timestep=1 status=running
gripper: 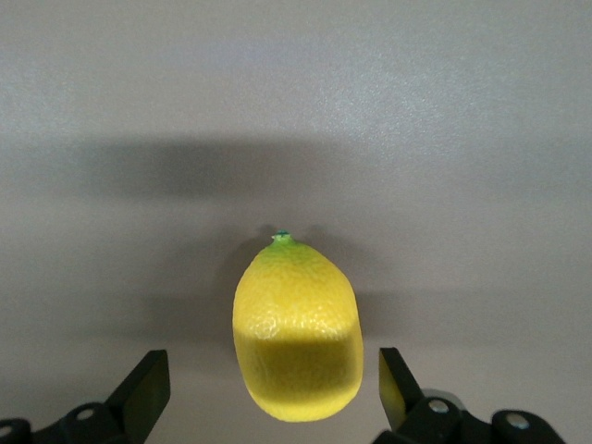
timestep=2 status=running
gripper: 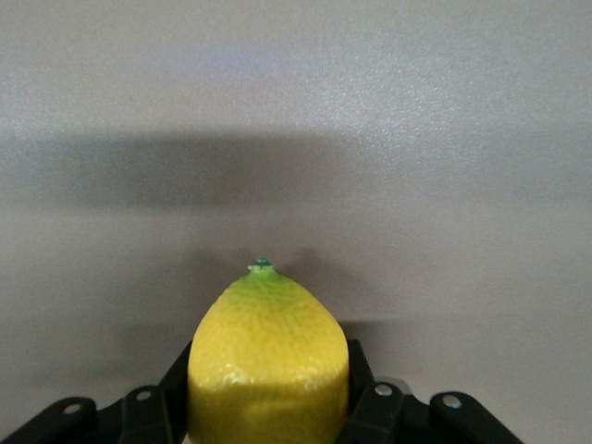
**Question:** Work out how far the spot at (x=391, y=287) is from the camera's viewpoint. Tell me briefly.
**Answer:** 0.155 m.

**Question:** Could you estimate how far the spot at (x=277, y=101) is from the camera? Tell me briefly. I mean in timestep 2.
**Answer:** Looks like 0.138 m.

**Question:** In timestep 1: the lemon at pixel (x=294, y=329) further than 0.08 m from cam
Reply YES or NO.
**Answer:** YES

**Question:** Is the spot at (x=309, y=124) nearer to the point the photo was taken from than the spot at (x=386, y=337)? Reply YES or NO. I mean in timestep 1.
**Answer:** YES

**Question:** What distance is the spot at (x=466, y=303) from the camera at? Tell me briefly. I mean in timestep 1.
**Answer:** Estimated at 0.201 m.

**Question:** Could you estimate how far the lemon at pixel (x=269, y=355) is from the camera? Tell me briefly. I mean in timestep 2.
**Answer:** 0.108 m.

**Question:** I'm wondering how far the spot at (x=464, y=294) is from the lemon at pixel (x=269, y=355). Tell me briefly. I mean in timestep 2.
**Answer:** It's about 0.095 m.

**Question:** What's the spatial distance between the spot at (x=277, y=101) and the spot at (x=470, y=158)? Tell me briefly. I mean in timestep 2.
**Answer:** About 0.080 m, straight-line.

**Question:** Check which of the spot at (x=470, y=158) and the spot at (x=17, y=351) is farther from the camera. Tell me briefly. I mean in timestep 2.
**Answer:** the spot at (x=17, y=351)

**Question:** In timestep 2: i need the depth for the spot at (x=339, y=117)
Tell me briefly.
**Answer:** The camera is 0.139 m from the spot at (x=339, y=117).

